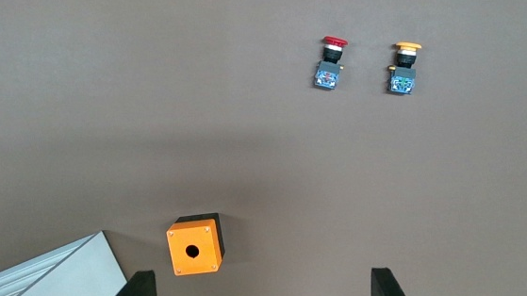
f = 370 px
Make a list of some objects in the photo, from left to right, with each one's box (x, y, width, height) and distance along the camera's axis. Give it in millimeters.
small blue electronic component: [314, 36, 34, 54], 564 mm
small blue electronic component: [388, 41, 33, 53], 560 mm

